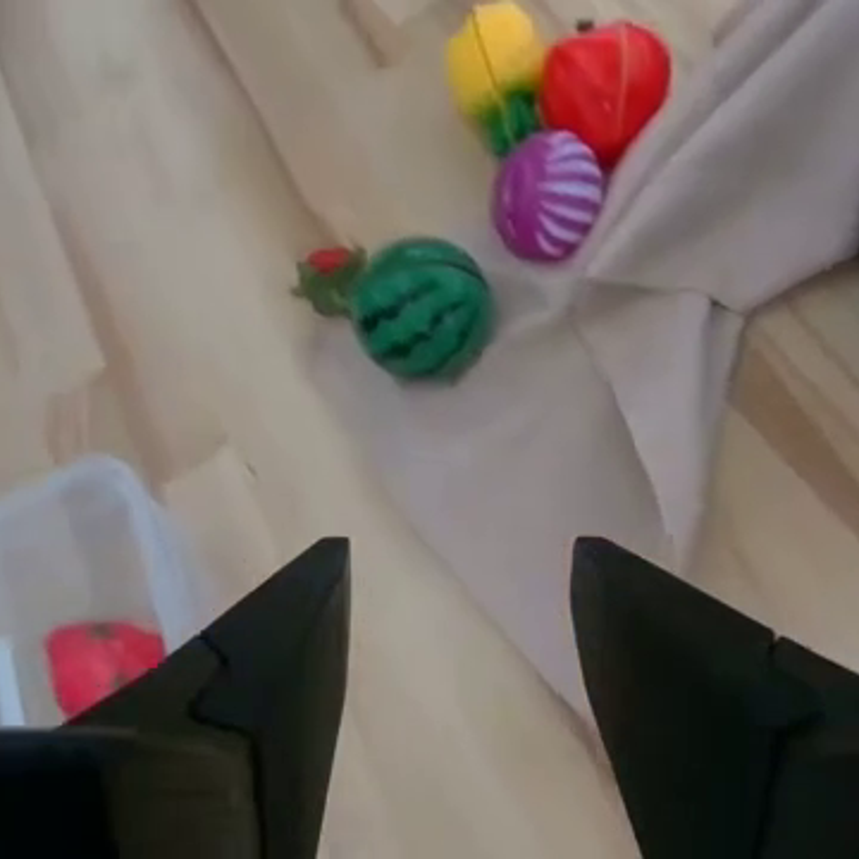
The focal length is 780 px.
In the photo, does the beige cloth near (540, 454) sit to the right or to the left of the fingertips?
Right

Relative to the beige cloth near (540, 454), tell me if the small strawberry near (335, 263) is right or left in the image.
Left

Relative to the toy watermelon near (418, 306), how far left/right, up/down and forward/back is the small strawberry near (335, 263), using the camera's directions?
3.9 cm to the left, 2.9 cm up, 5.2 cm forward

